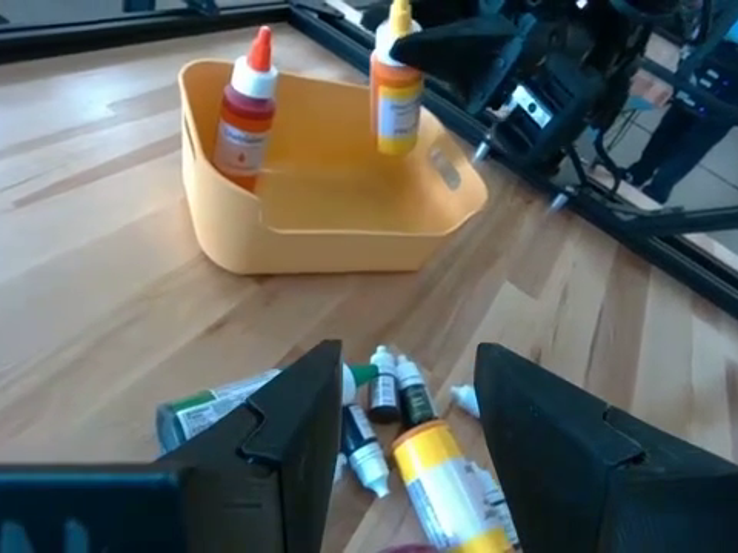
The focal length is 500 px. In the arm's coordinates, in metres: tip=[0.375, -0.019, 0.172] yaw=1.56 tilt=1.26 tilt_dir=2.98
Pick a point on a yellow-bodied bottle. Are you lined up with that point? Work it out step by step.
Yellow-bodied bottle: at (445, 480)
Going straight down, the gripper lands: below the picture
Offset right in the picture ≈ 0.085 m
Offset up in the picture ≈ 0.054 m
Picture right, in the arm's axes = (cos(yaw), sin(yaw)) = (cos(1.56), sin(1.56)) = (0.011, 1.000)
Picture up, in the arm's axes = (-sin(yaw), cos(yaw)) = (-1.000, 0.011)
Move = offset right × picture right + offset up × picture up = 0.085 × (0.011, 1.000) + 0.054 × (-1.000, 0.011) = (-0.053, 0.086) m
Target = tip + move = (0.375, -0.019) + (-0.053, 0.086) = (0.322, 0.067) m
Length of the move = √((-0.053)² + 0.086²) = 0.101 m
Lined up (within 0.02 m)? 0.101 ≥ 0.02, so no
